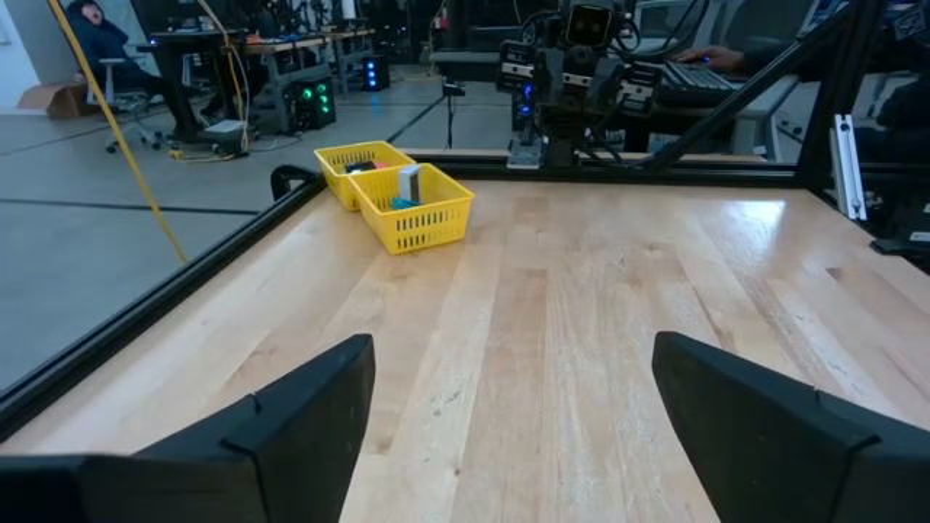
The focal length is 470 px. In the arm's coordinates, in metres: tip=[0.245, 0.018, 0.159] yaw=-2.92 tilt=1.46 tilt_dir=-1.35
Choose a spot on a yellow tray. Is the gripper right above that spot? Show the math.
Yellow tray: pixel (417, 227)
Where the gripper would land: below the image
Gap right in the image ≈ -0.069 m
Gap up in the image ≈ 0.391 m
Image right, in the arm's axes = (cos(yaw), sin(yaw)) = (cos(-2.92), sin(-2.92)) = (-0.976, -0.220)
Image up, in the arm's axes = (-sin(yaw), cos(yaw)) = (0.220, -0.976)
Move = gap right * image right + gap up * image up = -0.069 * (-0.976, -0.220) + 0.391 * (0.220, -0.976) = (0.153, -0.366) m
Goal = tip + move = (0.245, 0.018) + (0.153, -0.366) = (0.398, -0.348) m
Length of the move = sqrt(0.153^2 + (-0.366)^2) = 0.397 m
Lined up (within 0.02 m)? 0.397 >= 0.02, so no
